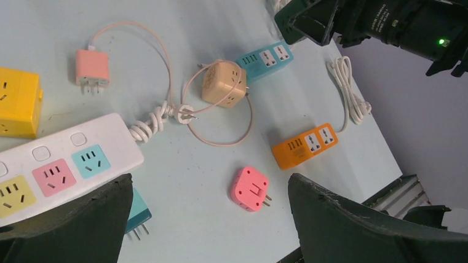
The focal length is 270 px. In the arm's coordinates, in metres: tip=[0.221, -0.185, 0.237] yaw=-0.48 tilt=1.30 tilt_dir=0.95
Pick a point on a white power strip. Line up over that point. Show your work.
White power strip: at (10, 185)
Spot straight below the gripper: (130, 225)
Offset right in the picture ≈ -0.131 m
Offset up in the picture ≈ 0.029 m
Picture right, in the arm's axes = (cos(yaw), sin(yaw)) = (cos(-0.48), sin(-0.48)) = (0.887, -0.462)
Picture up, in the arm's axes = (-sin(yaw), cos(yaw)) = (0.462, 0.887)
Move = offset right × picture right + offset up × picture up = -0.131 × (0.887, -0.462) + 0.029 × (0.462, 0.887) = (-0.103, 0.086) m
Target = tip + move = (0.221, -0.185) + (-0.103, 0.086) = (0.118, -0.099) m
Distance to move = √((-0.103)² + 0.086²) = 0.134 m
Already lined up (within 0.02 m)? 0.134 ≥ 0.02, so no
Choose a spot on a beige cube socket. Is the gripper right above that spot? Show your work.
Beige cube socket: at (222, 75)
Spot straight below the gripper: (130, 225)
Offset right in the picture ≈ 0.106 m
Offset up in the picture ≈ 0.231 m
Picture right, in the arm's axes = (cos(yaw), sin(yaw)) = (cos(-0.48), sin(-0.48)) = (0.887, -0.462)
Picture up, in the arm's axes = (-sin(yaw), cos(yaw)) = (0.462, 0.887)
Move = offset right × picture right + offset up × picture up = 0.106 × (0.887, -0.462) + 0.231 × (0.462, 0.887) = (0.201, 0.156) m
Target = tip + move = (0.221, -0.185) + (0.201, 0.156) = (0.422, -0.029) m
Distance to move = √(0.201² + 0.156²) = 0.254 m
Lined up (within 0.02 m)? 0.254 ≥ 0.02, so no
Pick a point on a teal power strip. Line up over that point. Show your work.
Teal power strip: at (265, 61)
Spot straight below the gripper: (130, 225)
Offset right in the picture ≈ 0.218 m
Offset up in the picture ≈ 0.323 m
Picture right, in the arm's axes = (cos(yaw), sin(yaw)) = (cos(-0.48), sin(-0.48)) = (0.887, -0.462)
Picture up, in the arm's axes = (-sin(yaw), cos(yaw)) = (0.462, 0.887)
Move = offset right × picture right + offset up × picture up = 0.218 × (0.887, -0.462) + 0.323 × (0.462, 0.887) = (0.343, 0.186) m
Target = tip + move = (0.221, -0.185) + (0.343, 0.186) = (0.564, 0.001) m
Distance to move = √(0.343² + 0.186²) = 0.390 m
Already lined up (within 0.02 m)? 0.390 ≥ 0.02, so no
